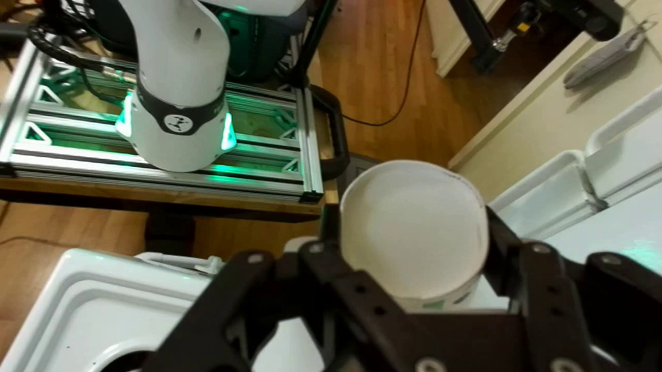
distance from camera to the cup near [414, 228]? About 151 mm.
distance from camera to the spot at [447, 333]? About 89 mm.
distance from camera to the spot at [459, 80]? About 2966 mm.
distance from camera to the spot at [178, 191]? About 634 mm.
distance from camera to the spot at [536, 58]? About 3652 mm.
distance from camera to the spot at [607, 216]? About 512 mm.
